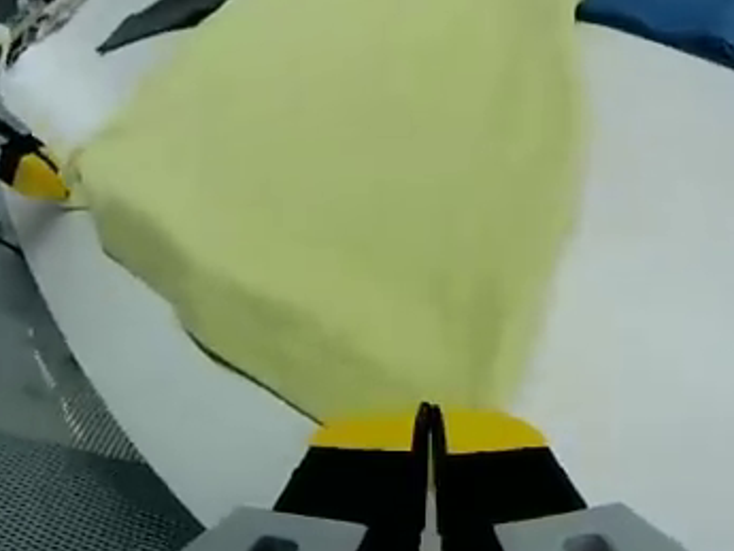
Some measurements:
What is the direct line distance between the surface at (x=613, y=449) and the surface at (x=107, y=5)? Round it. Write numbers in words. One hundred nine centimetres.
Judging from the image, how far is the surface at (x=390, y=209) from the surface at (x=94, y=364)? Round it. Write numbers in words. Eighteen centimetres.
The surface at (x=613, y=449) — depth? Round it. Write numbers in words. Eleven centimetres.
Can you tell how far the surface at (x=390, y=209) is from the camera? Round it. Write numbers in words. Seventeen centimetres.
